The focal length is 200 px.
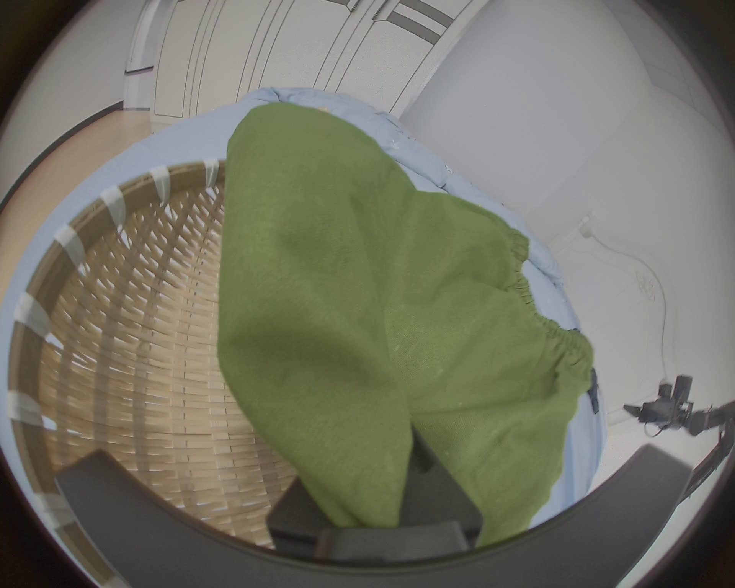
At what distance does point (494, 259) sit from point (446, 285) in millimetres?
60

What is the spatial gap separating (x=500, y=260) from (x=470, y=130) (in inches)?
65.55

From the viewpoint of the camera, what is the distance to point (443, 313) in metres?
0.140

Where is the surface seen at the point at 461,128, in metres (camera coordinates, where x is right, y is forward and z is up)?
(0.691, 1.122, 1.237)

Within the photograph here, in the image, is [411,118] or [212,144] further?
[411,118]

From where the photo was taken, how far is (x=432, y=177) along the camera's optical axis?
1.814ft

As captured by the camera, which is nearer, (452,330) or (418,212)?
(452,330)

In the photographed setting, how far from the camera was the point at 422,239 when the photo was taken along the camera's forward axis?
0.505 feet

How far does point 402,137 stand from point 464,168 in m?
1.158

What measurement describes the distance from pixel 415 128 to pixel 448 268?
1.621 m

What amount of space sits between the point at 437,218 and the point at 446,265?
1.89 inches

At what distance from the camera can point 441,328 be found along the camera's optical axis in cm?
13.5

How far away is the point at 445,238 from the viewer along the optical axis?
0.514ft

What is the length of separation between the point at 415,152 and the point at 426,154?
5.1 centimetres

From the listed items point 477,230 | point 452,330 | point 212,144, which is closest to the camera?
point 452,330

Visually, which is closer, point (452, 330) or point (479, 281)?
point (452, 330)

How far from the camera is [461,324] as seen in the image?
0.455 feet

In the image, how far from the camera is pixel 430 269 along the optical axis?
146 millimetres

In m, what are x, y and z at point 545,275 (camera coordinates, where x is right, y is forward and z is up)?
(0.983, 0.868, 0.106)

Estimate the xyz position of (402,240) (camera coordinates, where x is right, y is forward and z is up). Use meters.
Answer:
(0.026, 0.148, 0.041)

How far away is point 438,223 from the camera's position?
0.533 feet

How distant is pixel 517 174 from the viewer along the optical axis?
1297 mm

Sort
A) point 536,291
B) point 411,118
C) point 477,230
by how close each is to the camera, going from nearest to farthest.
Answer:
point 477,230, point 536,291, point 411,118
